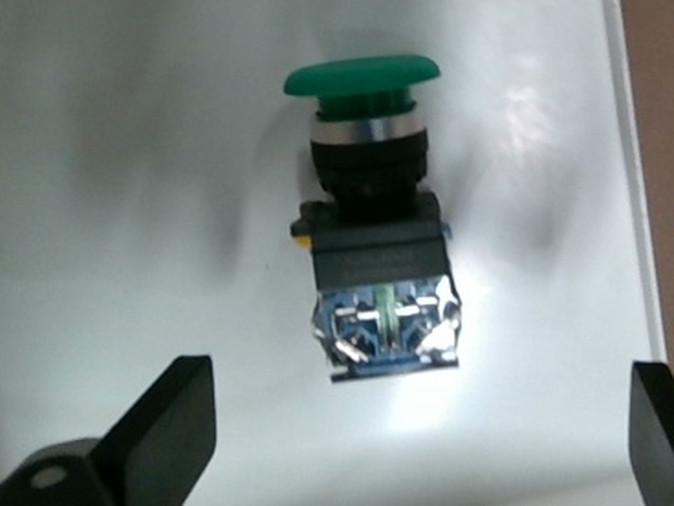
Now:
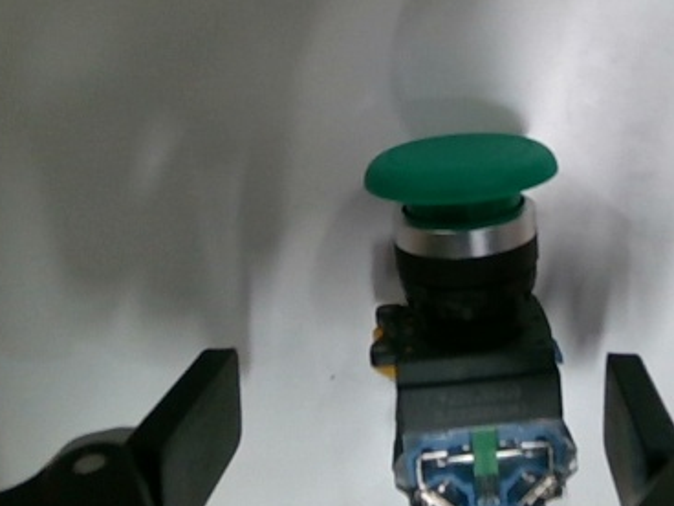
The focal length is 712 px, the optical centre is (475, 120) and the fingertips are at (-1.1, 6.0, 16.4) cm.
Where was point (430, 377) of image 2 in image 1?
[338, 243]
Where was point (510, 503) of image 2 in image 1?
[409, 350]
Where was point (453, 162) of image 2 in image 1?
[355, 69]
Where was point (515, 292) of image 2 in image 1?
[407, 173]
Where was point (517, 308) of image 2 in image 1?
[412, 191]
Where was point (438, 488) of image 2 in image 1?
[350, 339]
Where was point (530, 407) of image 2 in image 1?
[420, 267]
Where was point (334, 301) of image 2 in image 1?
[267, 198]
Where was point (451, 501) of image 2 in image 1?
[361, 349]
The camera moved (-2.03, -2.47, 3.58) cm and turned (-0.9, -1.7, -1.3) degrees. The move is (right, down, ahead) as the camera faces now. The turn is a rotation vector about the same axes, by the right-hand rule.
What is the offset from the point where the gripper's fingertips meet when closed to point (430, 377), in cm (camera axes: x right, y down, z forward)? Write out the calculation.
Same point in image 1: (338, 243)
Lens distortion: small
Without the rotation = (338, 243) rotated by (0.9, 1.7, 1.3) degrees = (358, 228)
Disparity in y = 228 - 377 = -149 px
Pixels from centre = 228 - 120 = 108 px
Depth = (focal length * move down - pixels from centre * move ahead) / disparity = (712 * (-2.47) - 108 * 3.58) / (-149) = (-1758.64 - 386.64) / (-149) = -2145.28 / (-149) = 14.4 cm
Right of the camera = (x - centre x) * depth / focal length = (430 - 475) * 14.4 / 712 = -0.9 cm
Down from the camera = (y - centre y) * depth / focal length = (377 - 120) * 14.4 / 712 = 5.2 cm
From the fingertips = (right, down, depth) - fingertips = (-0.9, 5.2, 14.4) - (-1.1, 6.0, 16.4) = (0.2, -0.8, -2.0) cm
Between the fingers? yes
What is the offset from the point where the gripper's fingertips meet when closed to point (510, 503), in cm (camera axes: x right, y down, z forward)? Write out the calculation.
Same point in image 1: (409, 350)
Lens distortion: small
Without the rotation = (409, 350) rotated by (0.9, 1.7, 1.3) degrees = (425, 336)
Disparity in y = 336 - 503 = -167 px
Pixels from centre = 336 - 120 = 216 px
Depth = (focal length * move down - pixels from centre * move ahead) / disparity = (712 * (-2.47) - 216 * 3.58) / (-167) = (-1758.64 - 773.28) / (-167) = -2531.92 / (-167) = 15.2 cm
Right of the camera = (x - centre x) * depth / focal length = (510 - 475) * 15.2 / 712 = 0.7 cm
Down from the camera = (y - centre y) * depth / focal length = (503 - 120) * 15.2 / 712 = 8.2 cm
From the fingertips = (right, down, depth) - fingertips = (0.7, 8.2, 15.2) - (-1.1, 6.0, 16.4) = (1.8, 2.2, -1.2) cm
Between the fingers? no
